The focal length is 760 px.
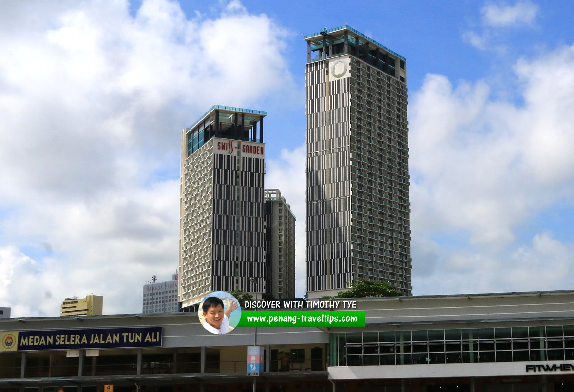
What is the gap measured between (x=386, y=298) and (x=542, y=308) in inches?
520

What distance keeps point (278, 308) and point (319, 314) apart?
3.71 m

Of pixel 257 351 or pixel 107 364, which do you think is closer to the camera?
pixel 257 351

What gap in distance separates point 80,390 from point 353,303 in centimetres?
2753

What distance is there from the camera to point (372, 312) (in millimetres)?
67756

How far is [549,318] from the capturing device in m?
63.5

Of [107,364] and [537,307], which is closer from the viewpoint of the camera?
[537,307]

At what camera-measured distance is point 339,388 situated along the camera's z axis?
227 feet

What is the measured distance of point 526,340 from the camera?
64.1 metres

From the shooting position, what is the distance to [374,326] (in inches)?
2631

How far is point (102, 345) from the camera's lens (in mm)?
71598

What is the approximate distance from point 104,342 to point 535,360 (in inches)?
1522

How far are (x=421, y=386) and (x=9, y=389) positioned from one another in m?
39.5

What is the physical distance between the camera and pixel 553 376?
2543 inches

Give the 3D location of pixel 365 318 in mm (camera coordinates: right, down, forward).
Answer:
(6963, 10825, 67442)

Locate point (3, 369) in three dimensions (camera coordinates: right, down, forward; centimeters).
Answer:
(-2795, 1714, 7502)

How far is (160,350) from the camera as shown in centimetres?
7617

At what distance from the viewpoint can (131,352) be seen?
77.8m

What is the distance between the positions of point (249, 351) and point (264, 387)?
671cm

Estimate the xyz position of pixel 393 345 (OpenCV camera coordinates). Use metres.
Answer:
(9.29, 13.01, 66.51)
